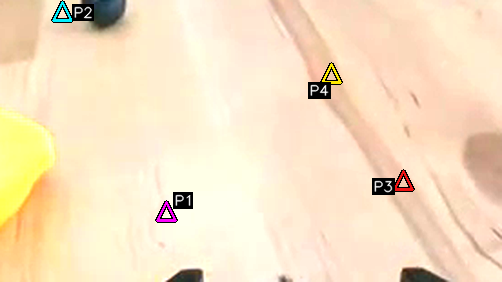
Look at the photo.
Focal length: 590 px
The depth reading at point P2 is 222 mm.
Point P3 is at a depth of 138 mm.
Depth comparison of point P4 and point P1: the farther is point P4.
